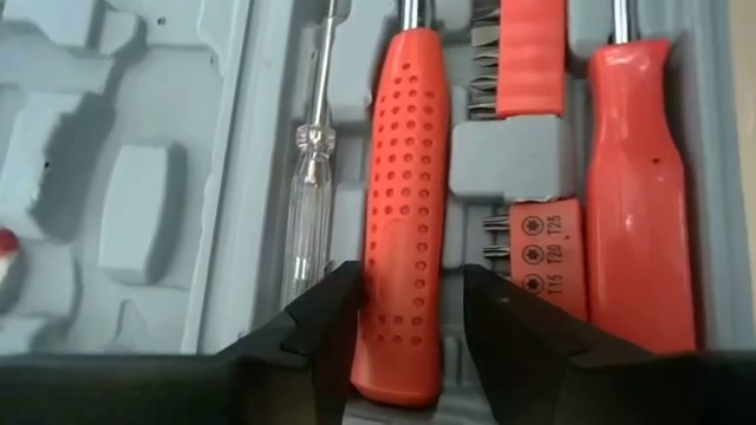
Prompt: Judging by the image, how wide do you think the red perforated screwdriver handle located at (397, 365) is, in centimeters? A rough figure will do. Don't use digits.
Response: Two centimetres.

Prompt: What's the range from the camera to the red perforated screwdriver handle located at (397, 365), in centimeters? A rough figure will do. Don't use digits.
Response: Ten centimetres.

Prompt: Roughly how long would you say the red perforated screwdriver handle located at (397, 365) is, in centimeters? A rough figure will do. Don't use digits.
Response: Ten centimetres.

